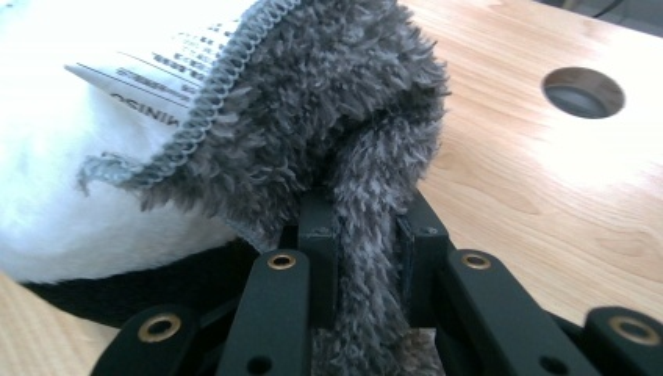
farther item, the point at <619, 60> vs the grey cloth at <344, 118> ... the point at <619, 60>
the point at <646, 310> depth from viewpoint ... 0.156 m
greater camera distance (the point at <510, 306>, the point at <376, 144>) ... the point at <376, 144>
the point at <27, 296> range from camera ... 0.185 m
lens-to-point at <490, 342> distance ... 0.051 m
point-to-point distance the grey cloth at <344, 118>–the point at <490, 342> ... 0.057 m
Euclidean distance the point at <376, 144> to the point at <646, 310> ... 0.167 m
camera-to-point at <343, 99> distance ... 0.082 m
